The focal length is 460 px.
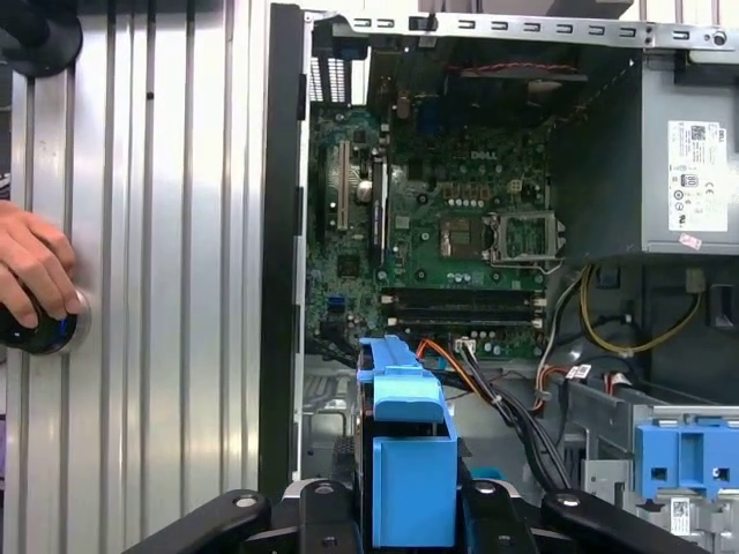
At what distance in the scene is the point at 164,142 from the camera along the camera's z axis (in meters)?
0.465

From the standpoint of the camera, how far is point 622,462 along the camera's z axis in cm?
30.7

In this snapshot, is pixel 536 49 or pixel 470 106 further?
pixel 470 106

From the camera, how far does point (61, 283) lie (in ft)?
1.370

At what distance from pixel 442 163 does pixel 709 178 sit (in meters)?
0.219

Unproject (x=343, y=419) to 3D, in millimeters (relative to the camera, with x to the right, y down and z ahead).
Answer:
(-23, 137, 456)

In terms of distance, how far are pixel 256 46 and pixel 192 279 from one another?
9.85 inches

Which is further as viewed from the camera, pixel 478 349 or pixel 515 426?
pixel 478 349

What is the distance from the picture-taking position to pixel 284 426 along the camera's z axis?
0.288 meters

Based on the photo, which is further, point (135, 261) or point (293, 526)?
point (135, 261)

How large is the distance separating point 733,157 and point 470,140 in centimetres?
21.5

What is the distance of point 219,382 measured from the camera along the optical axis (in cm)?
46.1

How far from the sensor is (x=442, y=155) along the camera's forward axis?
45.5cm

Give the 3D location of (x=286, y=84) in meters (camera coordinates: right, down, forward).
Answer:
(-0.051, -0.127, 0.294)

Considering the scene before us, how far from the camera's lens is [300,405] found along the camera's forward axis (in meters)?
0.297

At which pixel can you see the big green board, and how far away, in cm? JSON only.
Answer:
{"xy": [450, 231], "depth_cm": 45.1}

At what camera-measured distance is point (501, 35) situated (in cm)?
30.0

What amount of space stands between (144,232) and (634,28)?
45.1cm
